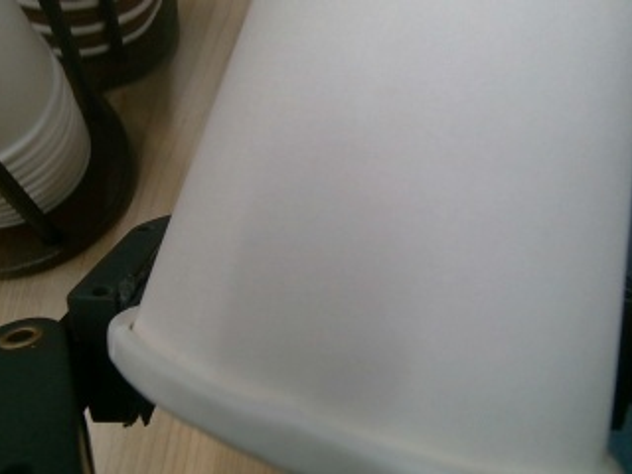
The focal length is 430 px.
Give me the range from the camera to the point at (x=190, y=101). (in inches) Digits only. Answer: 9.1
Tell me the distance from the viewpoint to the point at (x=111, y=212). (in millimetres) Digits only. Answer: 192
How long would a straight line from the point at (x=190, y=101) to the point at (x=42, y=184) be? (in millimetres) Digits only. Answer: 94
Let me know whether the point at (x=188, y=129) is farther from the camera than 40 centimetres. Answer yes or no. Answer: No.
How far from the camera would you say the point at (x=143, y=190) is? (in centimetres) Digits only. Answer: 20.7
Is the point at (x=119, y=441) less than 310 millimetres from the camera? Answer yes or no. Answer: Yes.
